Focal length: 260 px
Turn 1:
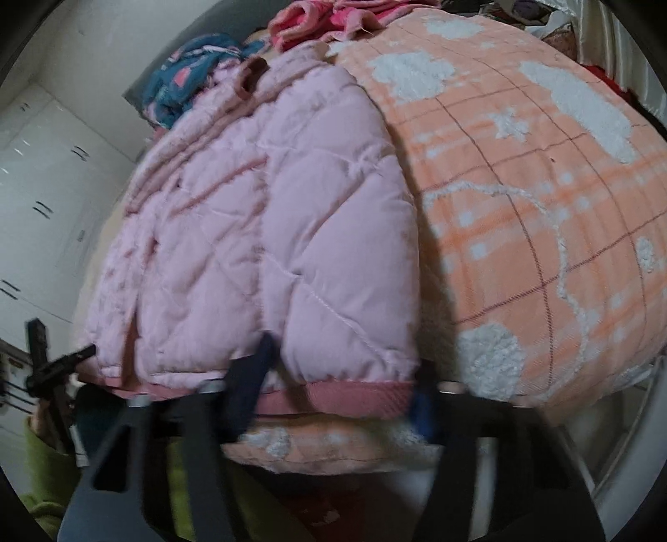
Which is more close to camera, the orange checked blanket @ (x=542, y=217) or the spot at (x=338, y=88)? orange checked blanket @ (x=542, y=217)
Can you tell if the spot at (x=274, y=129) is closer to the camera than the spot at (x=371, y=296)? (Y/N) N
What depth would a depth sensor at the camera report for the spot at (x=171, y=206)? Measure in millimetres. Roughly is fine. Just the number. 261
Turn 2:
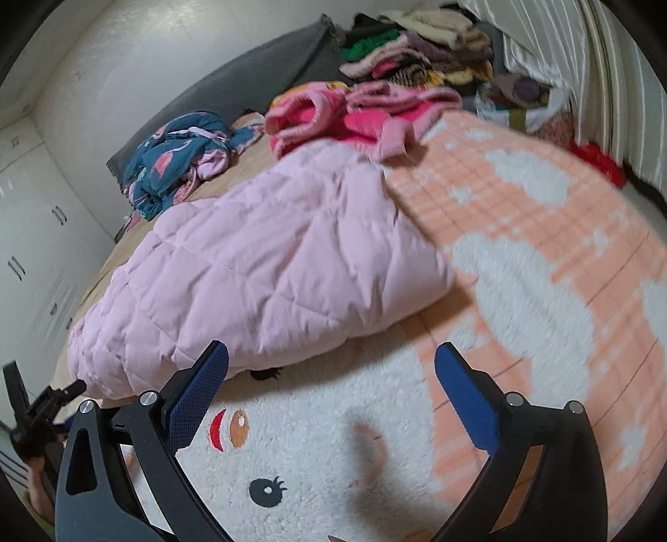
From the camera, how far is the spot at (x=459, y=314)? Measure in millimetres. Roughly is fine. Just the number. 176
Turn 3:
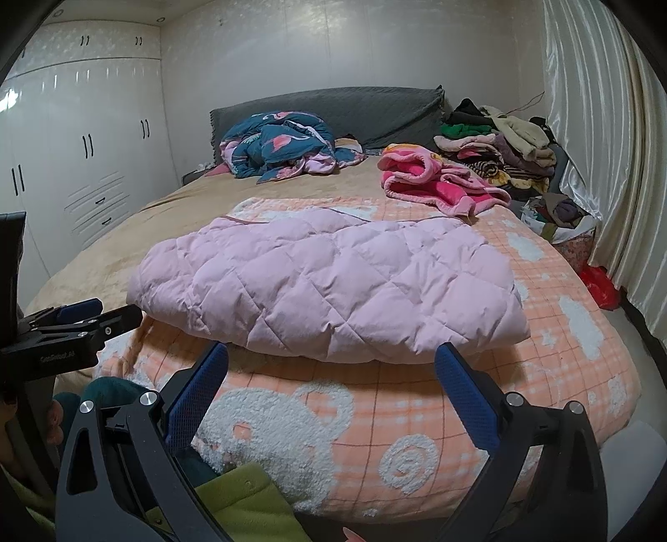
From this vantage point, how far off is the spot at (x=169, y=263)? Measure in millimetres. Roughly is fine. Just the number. 337
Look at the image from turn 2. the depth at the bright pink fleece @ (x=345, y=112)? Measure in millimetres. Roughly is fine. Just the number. 515
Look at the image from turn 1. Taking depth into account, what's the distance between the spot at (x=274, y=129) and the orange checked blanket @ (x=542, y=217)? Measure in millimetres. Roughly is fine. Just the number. 216
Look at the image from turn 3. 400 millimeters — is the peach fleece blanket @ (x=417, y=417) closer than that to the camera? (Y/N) Y
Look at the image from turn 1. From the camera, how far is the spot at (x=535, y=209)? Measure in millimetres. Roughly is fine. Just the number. 105
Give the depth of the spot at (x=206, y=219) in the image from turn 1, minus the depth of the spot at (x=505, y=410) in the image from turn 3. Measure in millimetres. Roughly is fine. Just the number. 130
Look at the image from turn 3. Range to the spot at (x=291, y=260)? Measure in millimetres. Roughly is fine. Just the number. 321
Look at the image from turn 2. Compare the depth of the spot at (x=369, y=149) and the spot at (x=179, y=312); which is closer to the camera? spot at (x=179, y=312)
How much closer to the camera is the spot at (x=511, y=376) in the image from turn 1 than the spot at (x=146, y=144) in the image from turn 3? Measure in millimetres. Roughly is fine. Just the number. 1888
